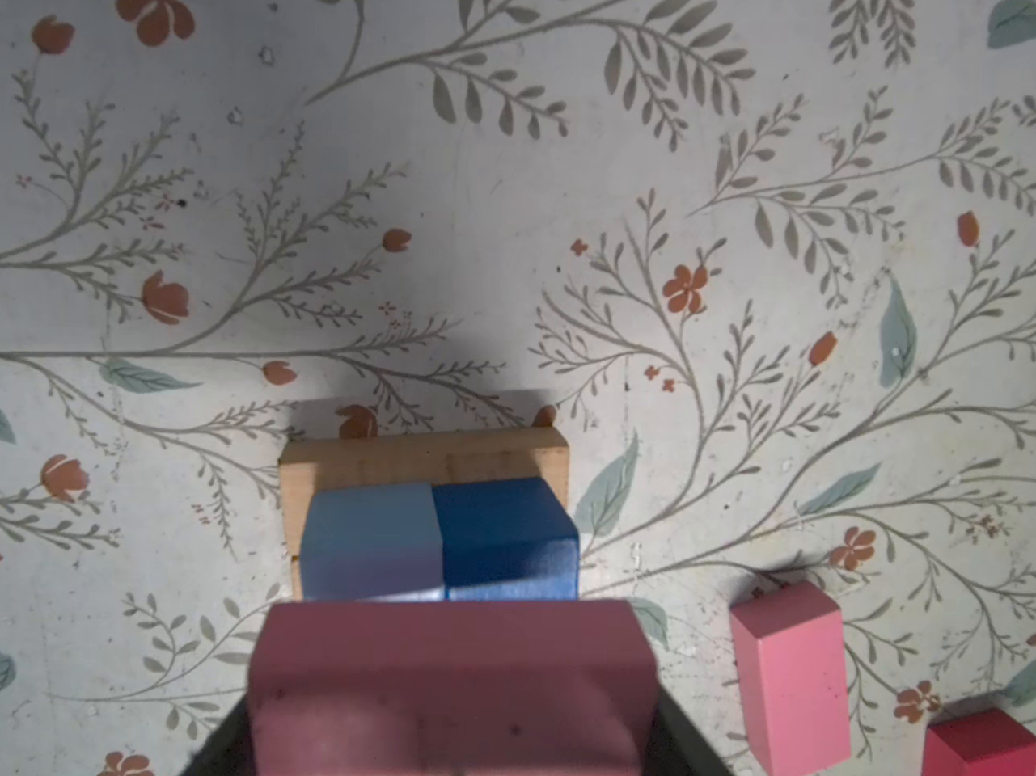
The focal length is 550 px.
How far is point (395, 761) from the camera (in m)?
0.082
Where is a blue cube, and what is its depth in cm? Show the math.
Pixel: (508, 531)
Endpoints: (443, 547), (577, 536)
Size in pixels = sqrt((577 - 443)^2 + (547 - 536)^2) = 134 px
Physical size: about 3.0 cm
Depth = focal length * physical size / size in pixels = 550 * 3.0 / 134 = 12.3 cm
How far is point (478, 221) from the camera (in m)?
0.140
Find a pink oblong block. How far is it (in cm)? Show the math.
Pixel: (470, 706)
Endpoints: (249, 710), (654, 706)
Size in pixels = sqrt((654 - 249)^2 + (710 - 706)^2) = 405 px
Physical size: about 6.0 cm
Depth = focal length * physical size / size in pixels = 550 * 6.0 / 405 = 8.1 cm
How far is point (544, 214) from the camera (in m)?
0.141
